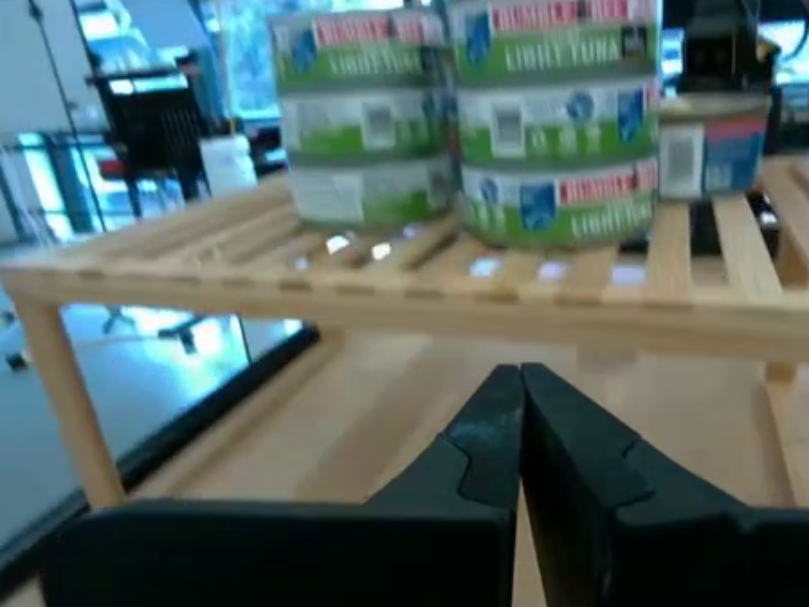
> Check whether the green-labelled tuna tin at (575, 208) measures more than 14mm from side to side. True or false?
true
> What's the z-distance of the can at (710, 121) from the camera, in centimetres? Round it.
Estimated at 29cm.
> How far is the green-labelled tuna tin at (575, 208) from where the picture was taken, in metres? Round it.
Looks like 0.24m.
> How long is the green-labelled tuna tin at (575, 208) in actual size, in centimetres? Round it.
8cm.
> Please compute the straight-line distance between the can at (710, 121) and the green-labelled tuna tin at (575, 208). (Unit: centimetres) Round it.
It comes to 10cm.
